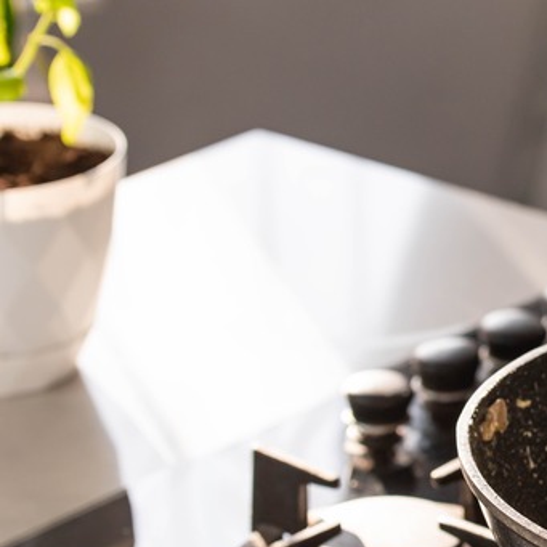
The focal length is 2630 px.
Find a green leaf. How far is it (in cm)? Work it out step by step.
Position in the image: (71, 92)
Opposite edges: (66, 47), (74, 141)
Span in the image = √((74 - 66)² + (141 - 47)²) = 94 px
Real span ≈ 4.4 cm
Distance = focal length × real span / span in the image = 2630 × 4.4 / 94 = 123.1 cm
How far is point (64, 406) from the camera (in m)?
1.247
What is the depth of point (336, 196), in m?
1.504
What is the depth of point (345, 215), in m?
1.480
